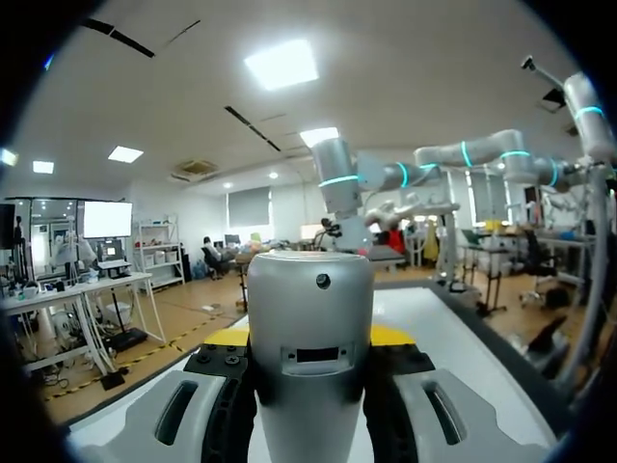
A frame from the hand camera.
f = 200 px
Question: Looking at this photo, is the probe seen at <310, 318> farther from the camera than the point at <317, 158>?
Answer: no

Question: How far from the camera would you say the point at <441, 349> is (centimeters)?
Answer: approximately 29.4 cm

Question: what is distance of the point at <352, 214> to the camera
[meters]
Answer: approximately 0.499 m

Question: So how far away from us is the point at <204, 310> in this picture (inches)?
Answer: approximately 99.9 in

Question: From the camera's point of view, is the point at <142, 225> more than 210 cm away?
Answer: yes

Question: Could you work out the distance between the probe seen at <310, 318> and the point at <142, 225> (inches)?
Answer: approximately 189.6 in

